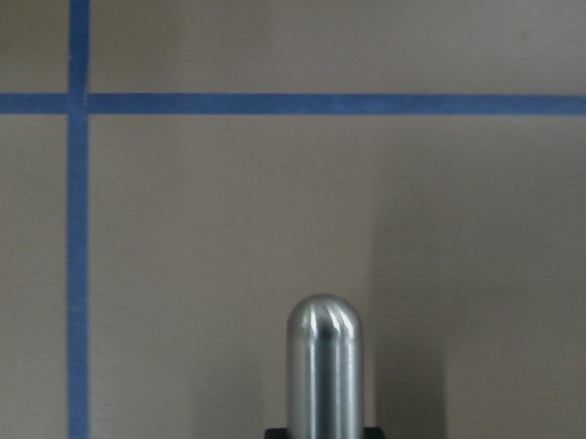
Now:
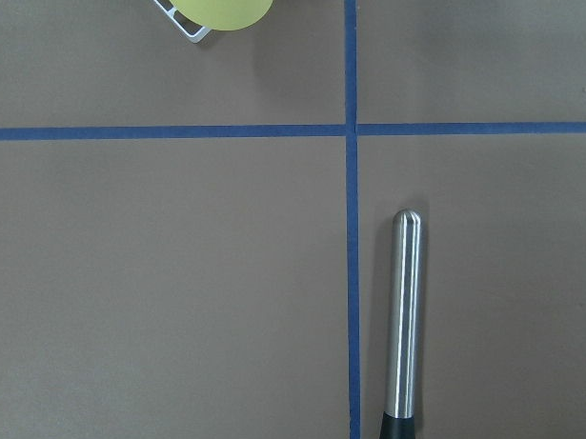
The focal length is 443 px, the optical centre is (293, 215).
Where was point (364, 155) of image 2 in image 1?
[100, 150]
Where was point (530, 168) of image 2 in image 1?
[422, 179]
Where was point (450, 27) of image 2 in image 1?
out of view
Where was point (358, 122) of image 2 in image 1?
[89, 90]
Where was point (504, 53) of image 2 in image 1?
out of view
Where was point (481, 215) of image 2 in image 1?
[325, 270]
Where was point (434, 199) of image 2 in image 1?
[231, 236]
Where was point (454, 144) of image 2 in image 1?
[271, 132]
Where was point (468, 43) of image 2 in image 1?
out of view
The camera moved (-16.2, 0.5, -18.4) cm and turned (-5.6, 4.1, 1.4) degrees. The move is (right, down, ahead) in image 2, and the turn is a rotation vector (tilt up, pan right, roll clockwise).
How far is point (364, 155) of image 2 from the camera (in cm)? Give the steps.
Same point in image 1: (100, 150)
Lens distortion: small
Corrected for the turn = (100, 150) rotated by (5.6, -4.1, -1.4) degrees = (55, 107)
Shift in x = 55 - 364 = -309 px
Pixels from centre = 55 - 293 = -238 px
Depth = (focal length * move right - pixels from centre * move ahead) / shift = (443 * (-16.2) - (-238) * (-18.4)) / (-309) = (-7176.6 - 4379.2) / (-309) = -11555.8 / (-309) = 37.4 cm
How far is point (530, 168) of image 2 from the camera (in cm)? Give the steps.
Same point in image 1: (422, 179)
Lens distortion: small
Corrected for the turn = (422, 179) rotated by (5.6, -4.1, -1.4) degrees = (388, 133)
Shift in x = 388 - 530 = -142 px
Pixels from centre = 388 - 293 = 95 px
Depth = (focal length * move right - pixels from centre * move ahead) / shift = (443 * (-16.2) - 95 * (-18.4)) / (-142) = (-7176.6 - (-1748)) / (-142) = -5428.6 / (-142) = 38.2 cm
